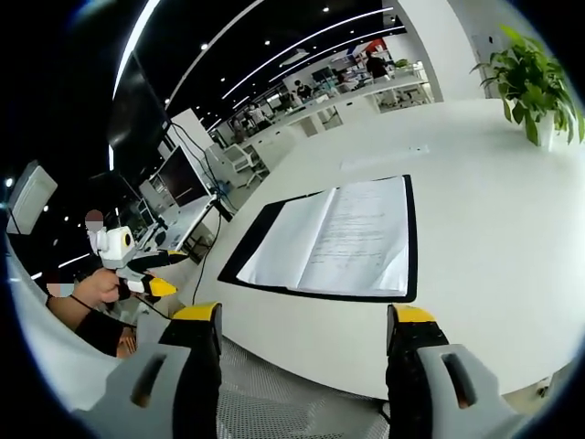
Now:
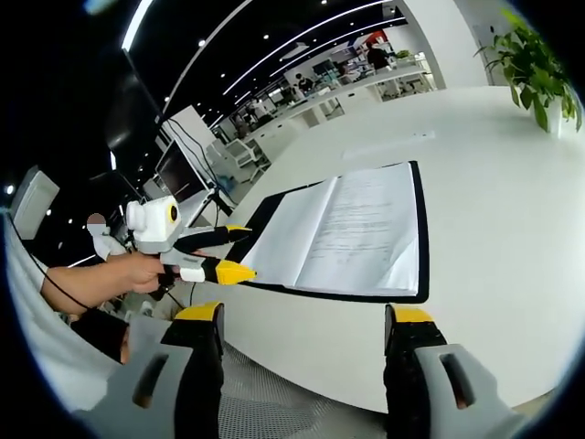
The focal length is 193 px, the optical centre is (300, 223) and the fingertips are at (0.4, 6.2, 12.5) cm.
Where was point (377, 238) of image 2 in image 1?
[371, 245]
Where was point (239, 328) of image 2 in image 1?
[244, 326]
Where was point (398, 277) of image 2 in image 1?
[390, 279]
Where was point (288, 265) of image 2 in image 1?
[290, 269]
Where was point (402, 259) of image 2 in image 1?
[394, 264]
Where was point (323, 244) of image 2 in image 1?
[323, 250]
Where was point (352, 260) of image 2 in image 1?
[350, 265]
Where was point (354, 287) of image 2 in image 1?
[351, 289]
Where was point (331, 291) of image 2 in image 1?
[331, 292]
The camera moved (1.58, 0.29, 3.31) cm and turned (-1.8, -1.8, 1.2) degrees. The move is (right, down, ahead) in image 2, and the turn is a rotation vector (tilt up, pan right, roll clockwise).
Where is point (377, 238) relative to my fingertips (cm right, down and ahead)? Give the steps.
In image 1: (371, 245)
Lens distortion: small
Corrected for the turn = (371, 245) rotated by (1.8, 1.8, -1.2) degrees = (378, 238)
Disparity in x = 378 - 377 = 1 px, too small to triangulate
Depth by eye ≈ 27.9 cm
Right of the camera ≈ 11.7 cm
Down from the camera ≈ 2.2 cm
Offset = (right, down, depth) - fingertips = (11.7, 2.2, 27.9) - (0.4, 6.2, 12.5) = (11.3, -4.0, 15.4) cm
Would the fingertips close on that exact spot? no
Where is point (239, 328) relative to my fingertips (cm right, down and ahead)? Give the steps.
In image 1: (244, 326)
Lens distortion: too large to triangulate
Depth by eye ≈ 30.3 cm
Right of the camera ≈ -11.0 cm
Down from the camera ≈ 19.2 cm
Offset = (right, down, depth) - fingertips = (-11.0, 19.2, 30.3) - (0.4, 6.2, 12.5) = (-11.4, 13.0, 17.8) cm
Would the fingertips close on that exact spot? no
